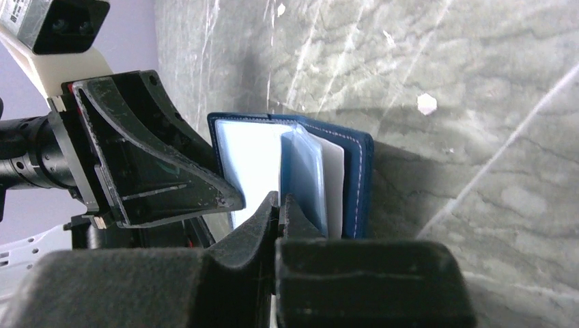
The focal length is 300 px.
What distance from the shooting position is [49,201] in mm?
602

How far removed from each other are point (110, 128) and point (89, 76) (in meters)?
0.046

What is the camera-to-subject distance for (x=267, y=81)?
0.196 m

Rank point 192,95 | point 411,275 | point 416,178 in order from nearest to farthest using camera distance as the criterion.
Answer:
point 411,275, point 416,178, point 192,95

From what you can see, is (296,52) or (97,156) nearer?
(296,52)

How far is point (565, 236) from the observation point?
7.1 cm

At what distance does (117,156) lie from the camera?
0.193 metres

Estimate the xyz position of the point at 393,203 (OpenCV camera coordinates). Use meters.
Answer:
(0.039, 0.016, 0.117)

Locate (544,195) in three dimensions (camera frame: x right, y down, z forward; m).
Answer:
(0.063, 0.008, 0.074)

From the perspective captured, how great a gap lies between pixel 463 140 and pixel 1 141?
284 millimetres

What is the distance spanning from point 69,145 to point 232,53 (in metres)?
0.133

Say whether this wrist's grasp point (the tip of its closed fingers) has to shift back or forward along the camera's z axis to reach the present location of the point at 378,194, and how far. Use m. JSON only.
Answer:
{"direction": "back", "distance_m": 0.026}

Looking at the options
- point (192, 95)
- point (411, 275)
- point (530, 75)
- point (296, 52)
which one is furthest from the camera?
point (192, 95)

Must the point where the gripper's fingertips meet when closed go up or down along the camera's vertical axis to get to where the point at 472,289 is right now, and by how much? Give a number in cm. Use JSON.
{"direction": "down", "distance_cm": 2.1}

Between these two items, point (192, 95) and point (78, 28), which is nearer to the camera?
point (78, 28)

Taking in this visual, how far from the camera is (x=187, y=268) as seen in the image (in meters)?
0.033

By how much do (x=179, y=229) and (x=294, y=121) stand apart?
0.353 m

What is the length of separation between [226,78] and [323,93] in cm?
14.5

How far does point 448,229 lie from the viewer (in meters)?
0.098

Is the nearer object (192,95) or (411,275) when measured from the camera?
(411,275)

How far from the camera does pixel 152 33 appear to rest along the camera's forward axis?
1.933 ft

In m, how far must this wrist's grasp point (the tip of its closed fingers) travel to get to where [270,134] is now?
0.041

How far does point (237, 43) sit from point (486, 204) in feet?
0.675

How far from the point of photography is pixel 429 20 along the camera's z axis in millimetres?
95

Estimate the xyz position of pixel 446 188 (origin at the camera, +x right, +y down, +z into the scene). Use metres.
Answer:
(0.049, 0.009, 0.096)

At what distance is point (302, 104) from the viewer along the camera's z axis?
6.47 inches

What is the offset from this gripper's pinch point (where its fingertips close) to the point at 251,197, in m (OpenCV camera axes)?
(-0.023, 0.005, 0.051)
